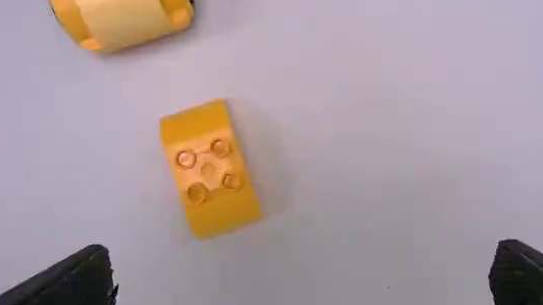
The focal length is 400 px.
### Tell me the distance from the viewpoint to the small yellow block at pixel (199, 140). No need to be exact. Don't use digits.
One hundred eighty millimetres

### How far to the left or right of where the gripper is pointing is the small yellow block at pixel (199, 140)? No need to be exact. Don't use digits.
Left forty-seven millimetres

